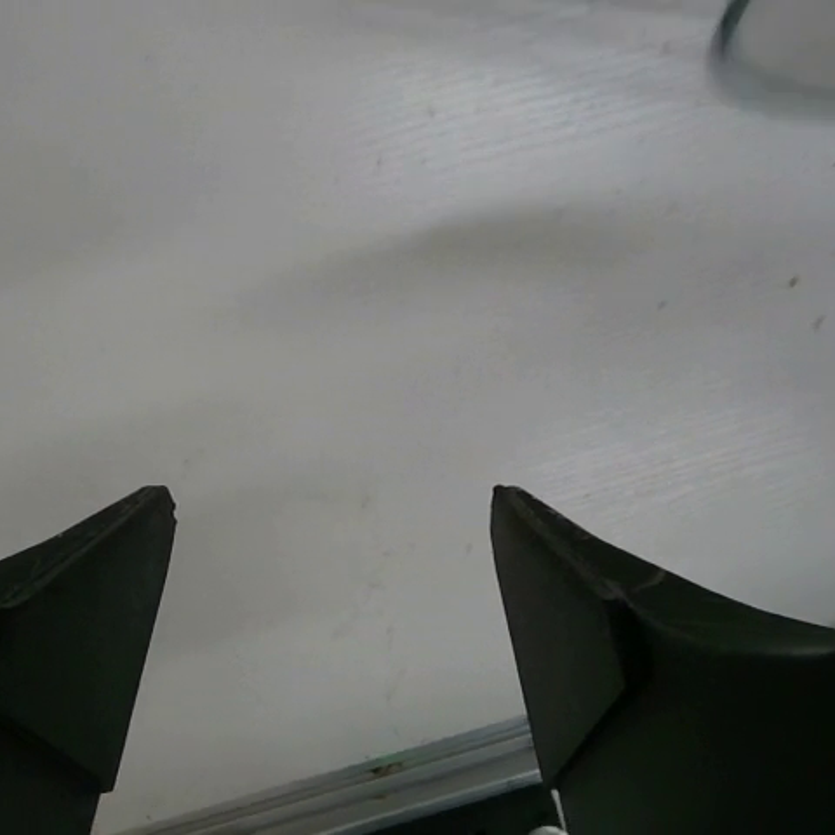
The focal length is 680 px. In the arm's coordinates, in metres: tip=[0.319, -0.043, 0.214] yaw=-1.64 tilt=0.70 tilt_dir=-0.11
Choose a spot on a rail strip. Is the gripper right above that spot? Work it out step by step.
Rail strip: at (366, 774)
Going straight down, the gripper lands at: (329, 382)
Gap right in the image ≈ 0.018 m
Gap up in the image ≈ -0.241 m
Image right, in the arm's axes = (cos(yaw), sin(yaw)) = (cos(-1.64), sin(-1.64)) = (-0.069, -0.998)
Image up, in the arm's axes = (-sin(yaw), cos(yaw)) = (0.998, -0.069)
Move = gap right × image right + gap up × image up = 0.018 × (-0.069, -0.998) + (-0.241) × (0.998, -0.069) = (-0.242, -0.001) m
Goal = tip + move = (0.319, -0.043) + (-0.242, -0.001) = (0.077, -0.044) m
Length of the move = √((-0.242)² + (-0.001)²) = 0.242 m
Lined up (within 0.02 m)? 0.242 ≥ 0.02, so no
